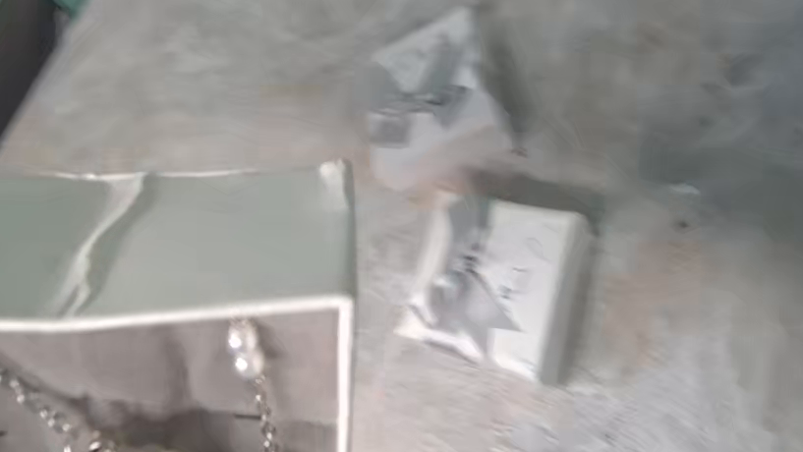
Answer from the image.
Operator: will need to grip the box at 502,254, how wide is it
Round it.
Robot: 8cm
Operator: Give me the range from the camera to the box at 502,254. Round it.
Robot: 34cm
